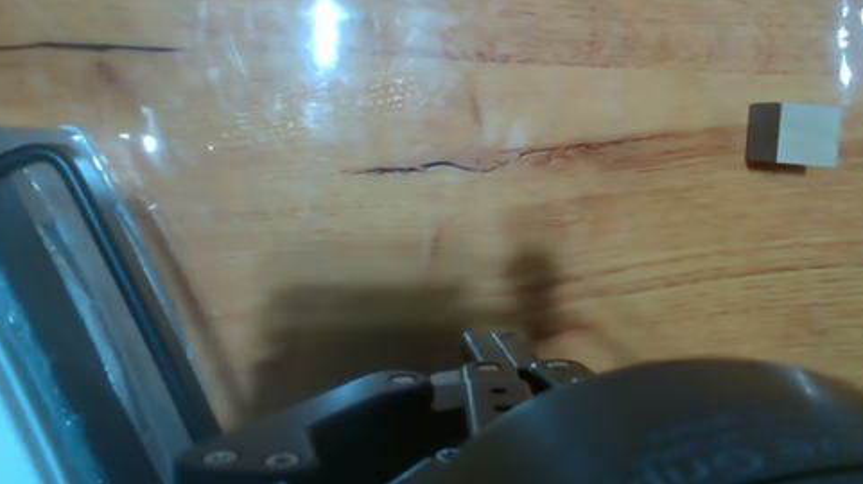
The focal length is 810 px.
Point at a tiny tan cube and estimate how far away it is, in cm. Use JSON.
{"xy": [793, 129], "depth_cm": 38.8}
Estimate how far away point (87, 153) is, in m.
0.393
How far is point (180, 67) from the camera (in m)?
0.401
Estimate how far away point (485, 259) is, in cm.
41.2
